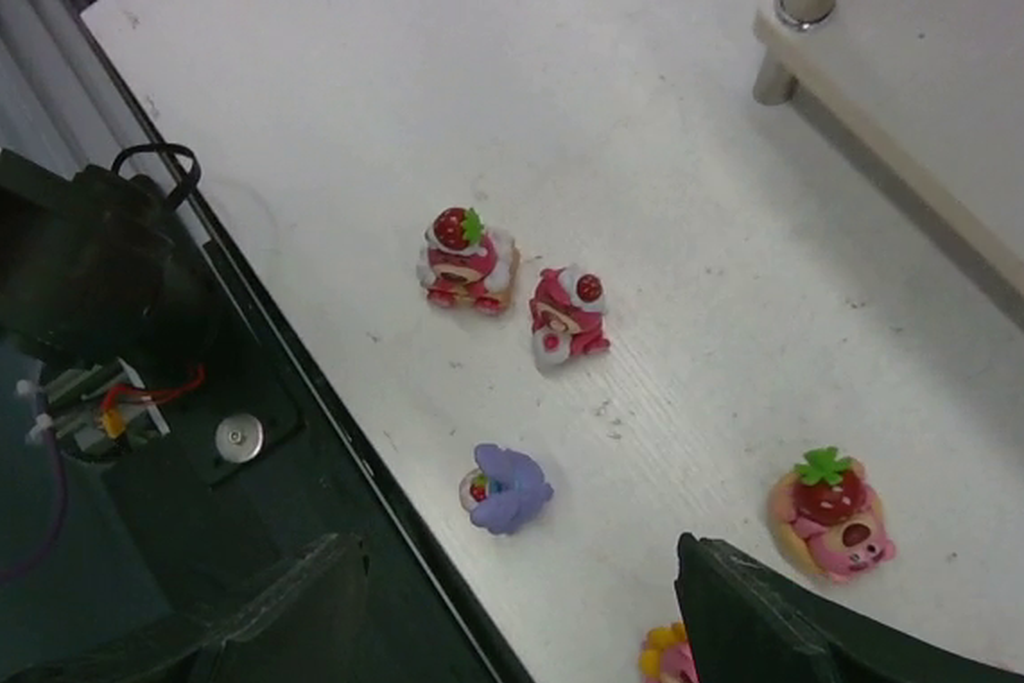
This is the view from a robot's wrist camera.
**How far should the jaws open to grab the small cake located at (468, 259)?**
Maybe 53mm.

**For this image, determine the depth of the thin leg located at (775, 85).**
Maybe 395mm.

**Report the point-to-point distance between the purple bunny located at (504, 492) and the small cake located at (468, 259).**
Somewhere around 124mm.

